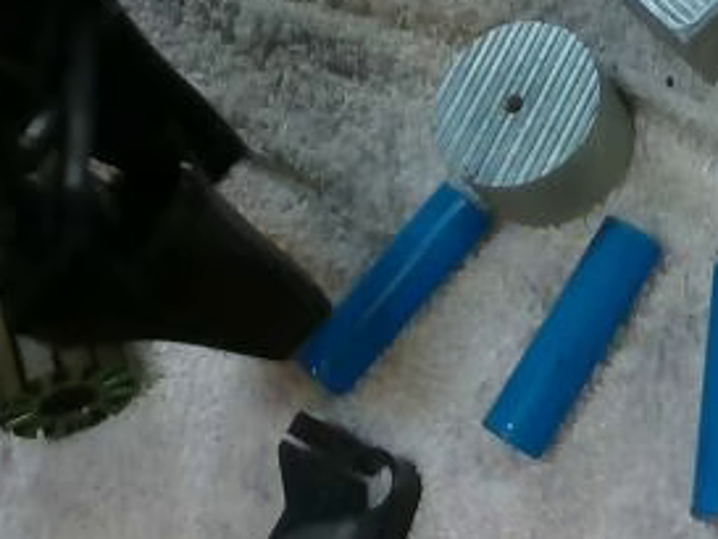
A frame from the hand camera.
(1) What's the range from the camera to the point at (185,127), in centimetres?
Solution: 40.7cm
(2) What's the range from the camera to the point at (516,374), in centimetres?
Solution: 41.5cm
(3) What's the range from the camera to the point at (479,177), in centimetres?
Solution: 42.2cm
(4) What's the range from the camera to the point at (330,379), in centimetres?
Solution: 44.1cm
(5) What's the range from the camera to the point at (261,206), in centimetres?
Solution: 48.7cm
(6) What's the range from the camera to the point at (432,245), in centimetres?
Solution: 43.8cm
